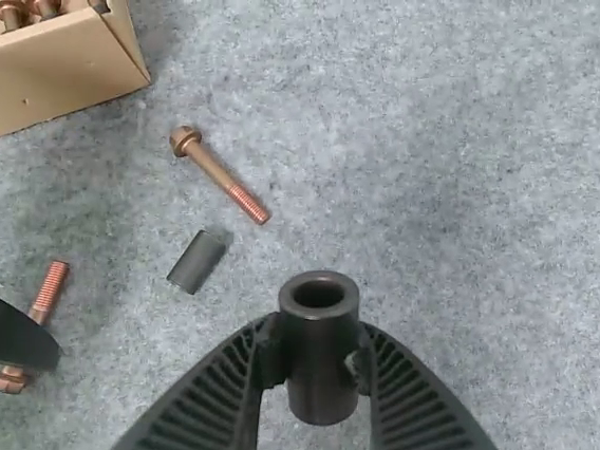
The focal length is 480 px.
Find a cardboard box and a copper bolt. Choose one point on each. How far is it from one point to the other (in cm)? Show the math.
Cardboard box: pixel (76, 60), depth ≈ 26.1 cm
Copper bolt: pixel (184, 139), depth ≈ 28.1 cm
Difference in the image plane ≈ 6.5 cm
Depth difference = 28.1 − 26.1 = 2.0 cm
Distance = √(difference in the image plane² + depth difference²) = √(6.5² + 2.0²) = 6.8 cm
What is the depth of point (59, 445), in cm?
25.9
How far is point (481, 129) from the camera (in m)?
0.301
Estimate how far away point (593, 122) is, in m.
0.303
